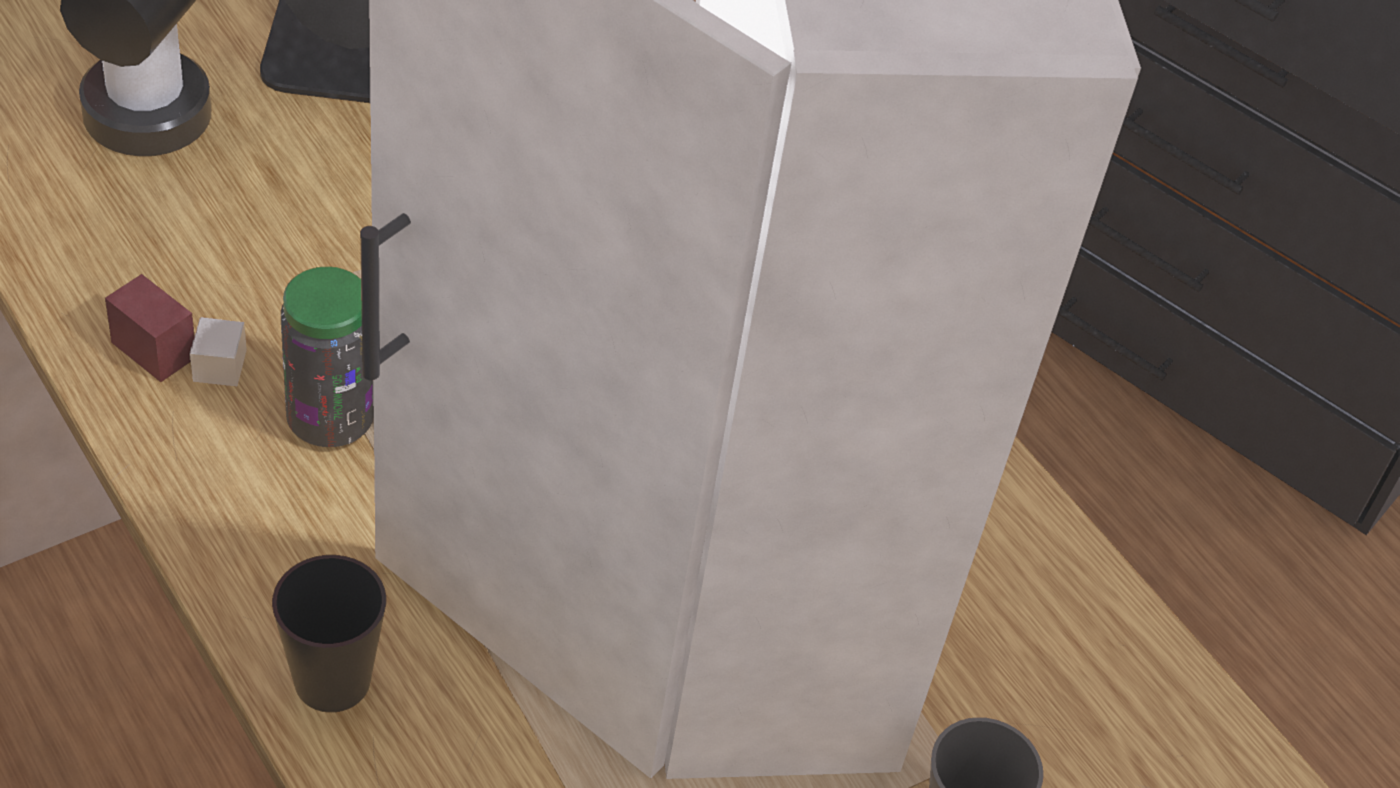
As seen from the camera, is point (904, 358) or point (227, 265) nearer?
point (904, 358)

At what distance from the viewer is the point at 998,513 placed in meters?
1.688

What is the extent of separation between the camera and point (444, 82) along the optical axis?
119.5cm

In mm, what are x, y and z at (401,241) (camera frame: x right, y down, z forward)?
(-180, -92, 1319)

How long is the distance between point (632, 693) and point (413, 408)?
9.33 inches

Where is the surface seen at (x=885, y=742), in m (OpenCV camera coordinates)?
(0.127, 0.238, 1.494)

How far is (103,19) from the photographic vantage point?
5.696 ft

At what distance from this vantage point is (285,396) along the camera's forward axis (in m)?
1.640

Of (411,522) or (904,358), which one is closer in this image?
(904,358)

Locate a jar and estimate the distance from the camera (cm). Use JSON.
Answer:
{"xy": [325, 358], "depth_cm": 157.3}

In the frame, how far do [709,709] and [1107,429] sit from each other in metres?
1.474

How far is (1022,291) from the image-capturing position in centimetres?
115.0

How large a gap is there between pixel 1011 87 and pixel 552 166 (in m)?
0.265

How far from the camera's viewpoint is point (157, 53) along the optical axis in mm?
1785

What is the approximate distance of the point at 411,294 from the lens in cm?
134.7

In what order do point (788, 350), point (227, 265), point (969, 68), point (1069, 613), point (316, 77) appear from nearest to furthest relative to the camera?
point (969, 68) → point (788, 350) → point (1069, 613) → point (227, 265) → point (316, 77)

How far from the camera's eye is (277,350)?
5.632ft

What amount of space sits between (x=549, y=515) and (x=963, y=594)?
39.0 centimetres

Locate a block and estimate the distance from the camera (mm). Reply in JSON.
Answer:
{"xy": [218, 351], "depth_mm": 1665}
